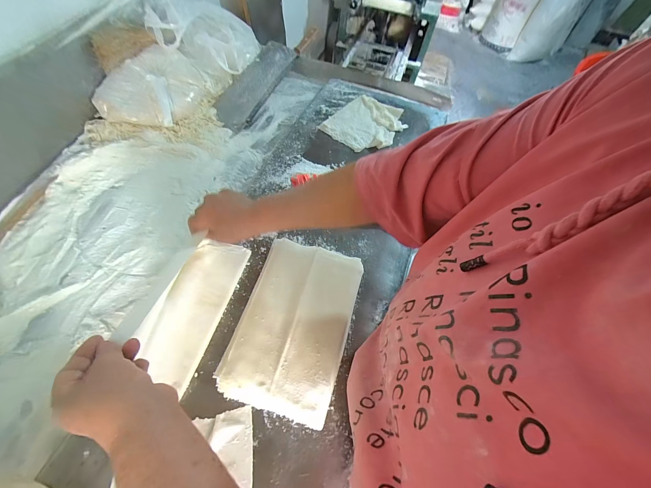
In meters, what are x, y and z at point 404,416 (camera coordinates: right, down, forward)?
(0.060, 0.130, 0.213)

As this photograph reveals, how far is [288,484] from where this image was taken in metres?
0.36

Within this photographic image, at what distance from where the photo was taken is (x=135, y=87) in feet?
2.06

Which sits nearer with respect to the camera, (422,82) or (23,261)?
(23,261)

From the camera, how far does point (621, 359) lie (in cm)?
12.2

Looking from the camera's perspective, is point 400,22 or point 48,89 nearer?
point 48,89

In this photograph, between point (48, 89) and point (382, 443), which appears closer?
point (382, 443)

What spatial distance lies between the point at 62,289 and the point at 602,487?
664 millimetres

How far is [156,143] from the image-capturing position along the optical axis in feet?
2.10

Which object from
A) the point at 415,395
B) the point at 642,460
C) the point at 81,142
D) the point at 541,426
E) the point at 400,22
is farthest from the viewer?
the point at 400,22

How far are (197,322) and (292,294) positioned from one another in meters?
0.15

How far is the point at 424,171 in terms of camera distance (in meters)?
0.29

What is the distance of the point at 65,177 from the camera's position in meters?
0.57

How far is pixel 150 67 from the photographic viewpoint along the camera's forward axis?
2.120 feet

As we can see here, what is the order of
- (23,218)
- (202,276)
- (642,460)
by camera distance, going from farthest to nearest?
1. (23,218)
2. (202,276)
3. (642,460)

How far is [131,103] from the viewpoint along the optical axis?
2.005 ft

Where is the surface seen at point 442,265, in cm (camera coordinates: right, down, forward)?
(10.2, 1.9, 24.6)

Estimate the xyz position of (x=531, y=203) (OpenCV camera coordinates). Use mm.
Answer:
(139, -27, 191)

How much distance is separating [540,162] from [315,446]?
41.1 centimetres

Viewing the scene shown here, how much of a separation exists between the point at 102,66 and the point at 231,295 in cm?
58.0

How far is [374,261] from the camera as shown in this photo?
1.735ft

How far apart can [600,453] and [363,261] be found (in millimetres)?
420

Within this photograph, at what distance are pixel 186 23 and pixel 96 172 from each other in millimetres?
414
